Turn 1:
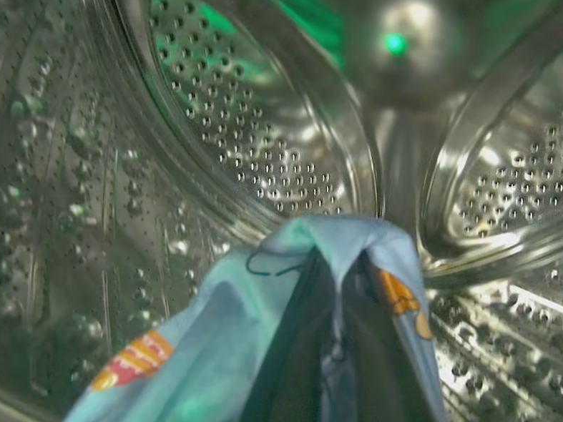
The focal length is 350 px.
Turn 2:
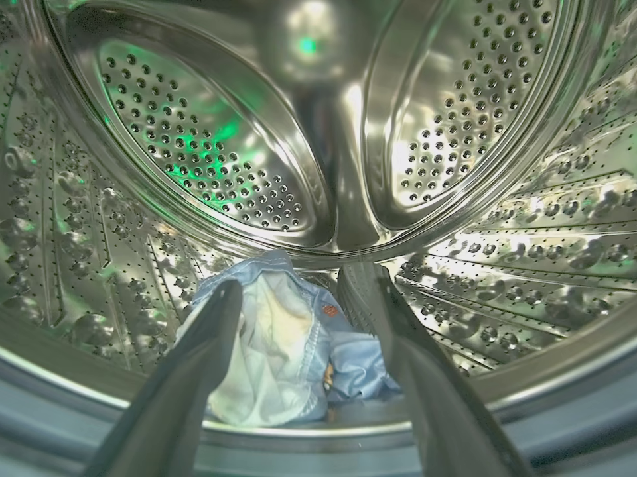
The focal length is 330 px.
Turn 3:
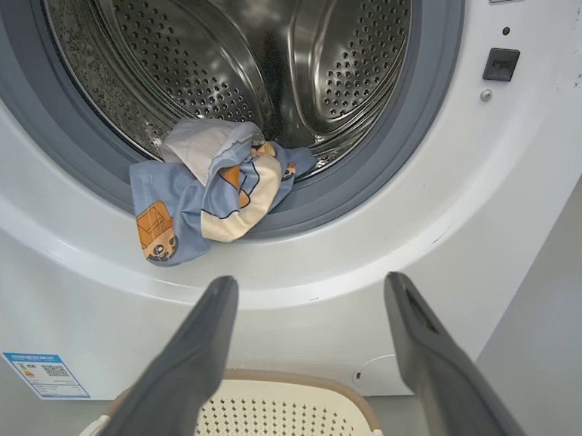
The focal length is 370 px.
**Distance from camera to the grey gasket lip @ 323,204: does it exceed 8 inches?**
yes

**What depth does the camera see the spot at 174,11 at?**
22.5 inches or so.

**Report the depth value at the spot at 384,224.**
Its depth is about 13.5 inches.

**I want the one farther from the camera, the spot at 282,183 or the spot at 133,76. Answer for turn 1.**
That would be the spot at 282,183.

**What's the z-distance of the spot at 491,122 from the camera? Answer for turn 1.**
10.4 inches or so.

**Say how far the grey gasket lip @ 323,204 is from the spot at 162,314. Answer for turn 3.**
About 8.2 inches.

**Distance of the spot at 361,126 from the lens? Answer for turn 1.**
Close to 12.4 inches.

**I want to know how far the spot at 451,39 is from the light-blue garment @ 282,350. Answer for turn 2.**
Around 12.2 inches.

